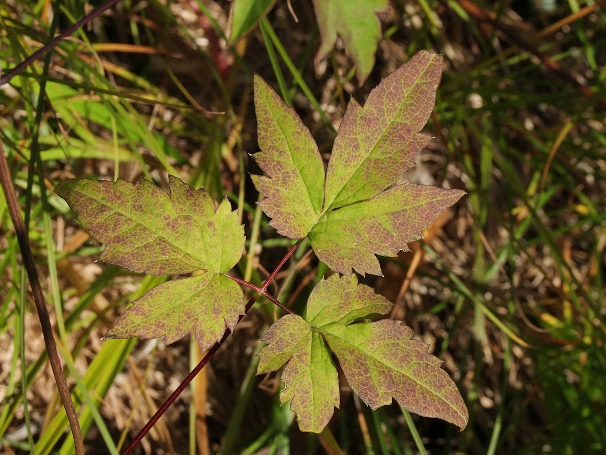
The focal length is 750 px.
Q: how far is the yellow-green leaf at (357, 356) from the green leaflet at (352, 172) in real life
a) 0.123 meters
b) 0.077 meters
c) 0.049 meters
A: c) 0.049 meters
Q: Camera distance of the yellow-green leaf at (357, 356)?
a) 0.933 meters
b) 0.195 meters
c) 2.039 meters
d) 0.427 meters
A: b) 0.195 meters
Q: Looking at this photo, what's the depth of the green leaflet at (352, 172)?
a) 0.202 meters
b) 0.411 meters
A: a) 0.202 meters
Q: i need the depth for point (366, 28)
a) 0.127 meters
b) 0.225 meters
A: b) 0.225 meters
